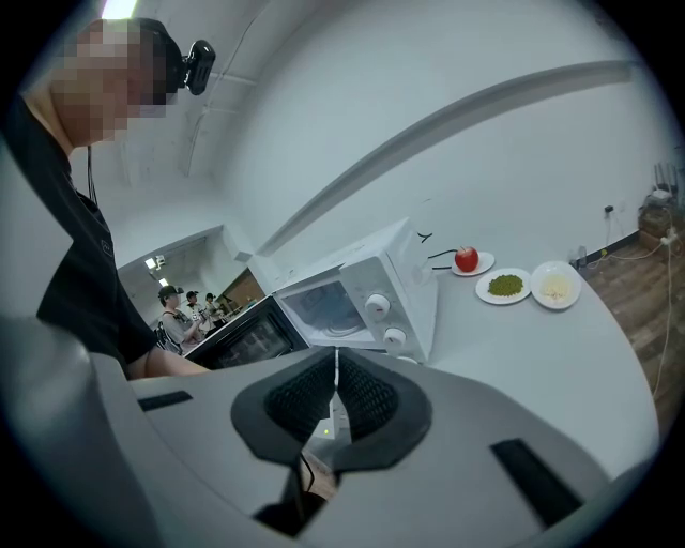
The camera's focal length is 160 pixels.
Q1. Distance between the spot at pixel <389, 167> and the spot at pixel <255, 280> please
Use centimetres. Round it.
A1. about 289 centimetres

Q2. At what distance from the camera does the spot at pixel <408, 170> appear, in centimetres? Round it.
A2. about 106 centimetres

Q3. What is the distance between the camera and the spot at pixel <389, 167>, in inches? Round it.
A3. about 44 inches

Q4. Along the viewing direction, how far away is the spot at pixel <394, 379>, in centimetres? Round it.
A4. about 7 centimetres

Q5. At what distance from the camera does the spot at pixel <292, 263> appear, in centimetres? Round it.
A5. about 227 centimetres

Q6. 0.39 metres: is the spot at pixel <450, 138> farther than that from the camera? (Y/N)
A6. Y

